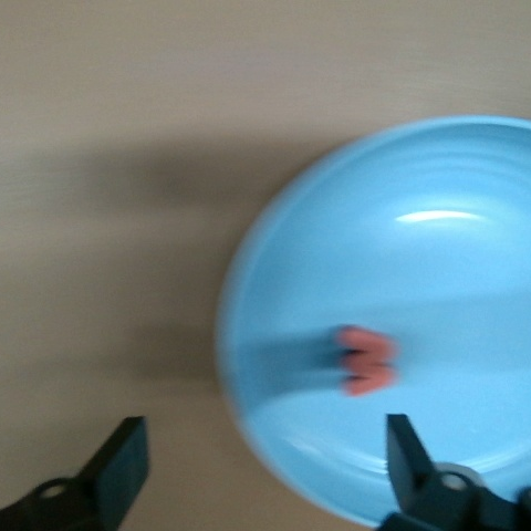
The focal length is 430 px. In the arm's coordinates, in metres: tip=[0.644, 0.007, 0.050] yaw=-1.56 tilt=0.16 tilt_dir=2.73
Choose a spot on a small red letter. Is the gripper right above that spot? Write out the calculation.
Small red letter: pixel (366, 360)
Spot straight below the gripper: (277, 372)
Offset right in the image ≈ 0.042 m
Offset up in the image ≈ 0.005 m
Image right, in the arm's axes = (cos(yaw), sin(yaw)) = (cos(-1.56), sin(-1.56)) = (0.011, -1.000)
Image up, in the arm's axes = (-sin(yaw), cos(yaw)) = (1.000, 0.011)
Move = offset right * image right + offset up * image up = 0.042 * (0.011, -1.000) + 0.005 * (1.000, 0.011) = (0.005, -0.042) m
New position = tip + move = (0.644, 0.007) + (0.005, -0.042) = (0.649, -0.035) m
Distance to move = sqrt(0.005^2 + (-0.042)^2) = 0.042 m
Lined up (within 0.02 m)? 0.042 >= 0.02, so no
